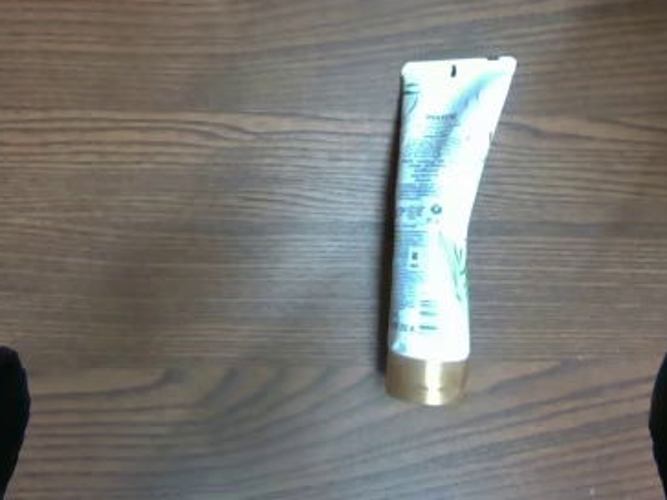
end effector lateral offset to the tube at [455, 88] ... Right: 0.080 m.
the tube at [455, 88] along-axis offset from fingertips ... 0.288 m.
